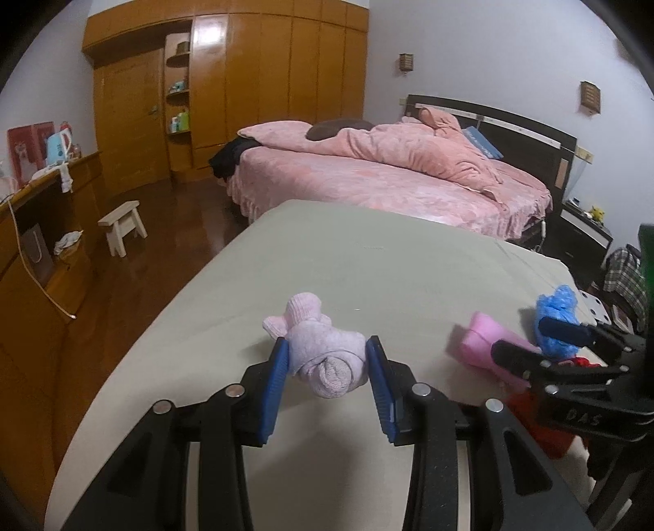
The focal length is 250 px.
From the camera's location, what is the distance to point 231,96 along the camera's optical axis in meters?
2.050

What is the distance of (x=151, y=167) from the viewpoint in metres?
2.358

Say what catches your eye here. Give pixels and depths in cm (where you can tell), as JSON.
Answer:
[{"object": "pink bed", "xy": [388, 180], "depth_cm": 77.9}, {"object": "grey-green bed sheet", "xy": [368, 270], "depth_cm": 28.4}, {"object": "small stool", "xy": [123, 225], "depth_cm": 117.0}, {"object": "counter", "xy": [41, 213]}, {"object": "rolled pale pink sock", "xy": [327, 360], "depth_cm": 10.5}]

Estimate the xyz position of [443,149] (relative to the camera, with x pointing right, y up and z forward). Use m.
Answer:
(0.475, 0.528, 0.848)

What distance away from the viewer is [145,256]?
3.953 feet

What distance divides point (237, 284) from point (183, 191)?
98.42 inches

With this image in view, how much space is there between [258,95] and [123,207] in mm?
1994

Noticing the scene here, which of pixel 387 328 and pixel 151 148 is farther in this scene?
pixel 151 148

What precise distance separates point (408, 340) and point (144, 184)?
3.516m

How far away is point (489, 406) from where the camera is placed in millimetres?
62

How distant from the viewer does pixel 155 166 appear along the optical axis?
2378 millimetres

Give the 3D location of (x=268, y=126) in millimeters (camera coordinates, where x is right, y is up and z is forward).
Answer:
(-391, 1022, 1421)

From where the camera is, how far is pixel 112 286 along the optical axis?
0.958 metres

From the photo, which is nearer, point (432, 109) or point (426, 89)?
point (432, 109)

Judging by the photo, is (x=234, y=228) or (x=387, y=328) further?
(x=234, y=228)

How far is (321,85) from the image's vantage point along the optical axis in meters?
2.466

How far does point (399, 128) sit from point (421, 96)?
6.233ft

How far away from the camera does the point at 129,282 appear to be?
1.004 meters
